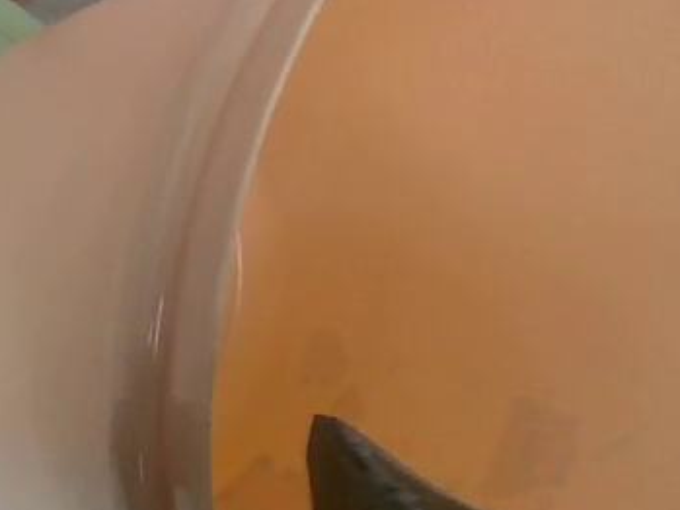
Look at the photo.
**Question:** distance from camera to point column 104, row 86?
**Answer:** 18.2 centimetres from the camera.

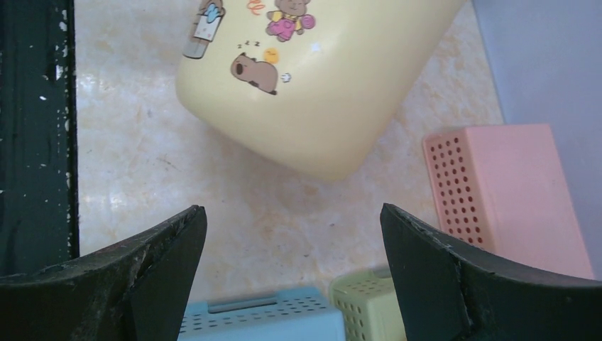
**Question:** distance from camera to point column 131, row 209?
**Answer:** 35.3 centimetres from the camera.

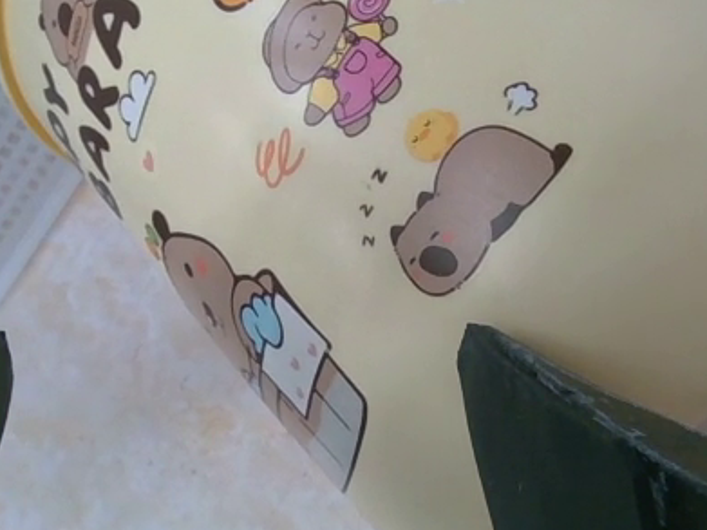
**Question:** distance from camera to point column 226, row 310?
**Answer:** 20.1 centimetres from the camera.

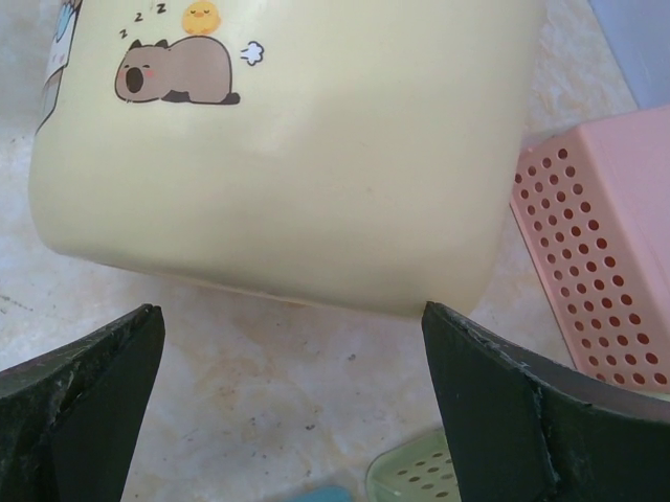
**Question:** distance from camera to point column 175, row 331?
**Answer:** 29.4 centimetres from the camera.

